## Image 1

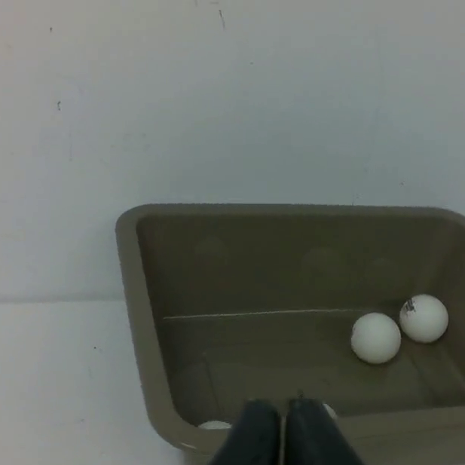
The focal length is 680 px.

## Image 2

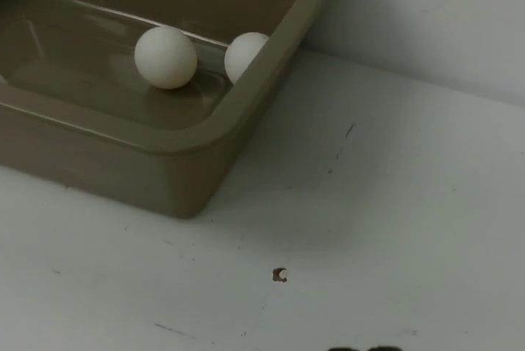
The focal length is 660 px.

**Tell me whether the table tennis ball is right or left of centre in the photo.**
left

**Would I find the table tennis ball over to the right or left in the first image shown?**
right

